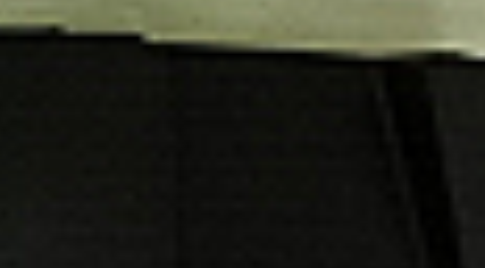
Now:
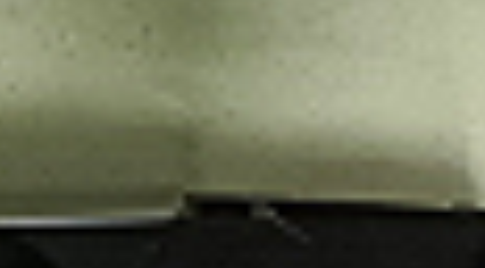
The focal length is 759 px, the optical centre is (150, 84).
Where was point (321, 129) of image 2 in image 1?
[288, 31]
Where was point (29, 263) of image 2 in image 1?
out of view
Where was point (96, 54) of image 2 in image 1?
out of view
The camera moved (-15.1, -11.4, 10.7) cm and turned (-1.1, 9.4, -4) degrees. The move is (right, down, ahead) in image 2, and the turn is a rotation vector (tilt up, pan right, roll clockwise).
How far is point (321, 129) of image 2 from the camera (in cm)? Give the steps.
Match in image 1: (288, 31)
Lens distortion: small
Corrected for the turn = (288, 31) rotated by (1.1, -9.4, 4) degrees = (166, 23)
Shift in x = 166 - 321 = -155 px
Pixels from centre = 166 - 150 = 16 px
Depth = (focal length * move right - pixels from centre * move ahead) / shift = (759 * (-15.1) - 16 * 10.7) / (-155) = (-11460.9 - 171.2) / (-155) = -11632.1 / (-155) = 75.0 cm
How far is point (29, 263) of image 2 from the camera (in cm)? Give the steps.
Match in image 1: out of view, so can't triangulate
Estimated depth ~ 31.7 cm
